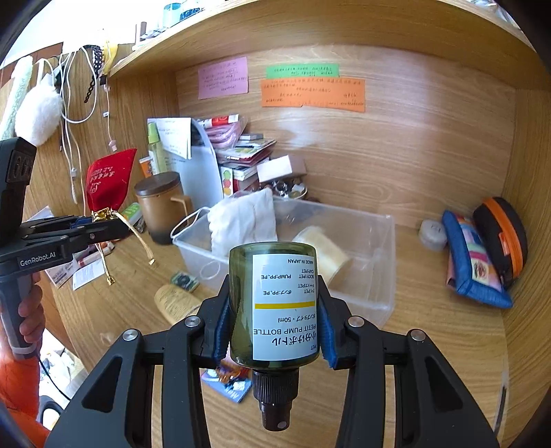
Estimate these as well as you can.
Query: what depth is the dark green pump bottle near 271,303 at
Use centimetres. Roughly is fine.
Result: 8 centimetres
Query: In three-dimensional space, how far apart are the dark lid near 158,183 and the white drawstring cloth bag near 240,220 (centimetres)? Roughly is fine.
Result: 16 centimetres
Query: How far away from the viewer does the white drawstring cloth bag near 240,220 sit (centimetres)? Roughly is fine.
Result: 29 centimetres
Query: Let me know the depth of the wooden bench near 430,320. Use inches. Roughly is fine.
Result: 8 inches
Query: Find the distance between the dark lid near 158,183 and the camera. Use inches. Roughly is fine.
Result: 12 inches
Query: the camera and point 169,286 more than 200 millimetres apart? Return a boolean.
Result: True
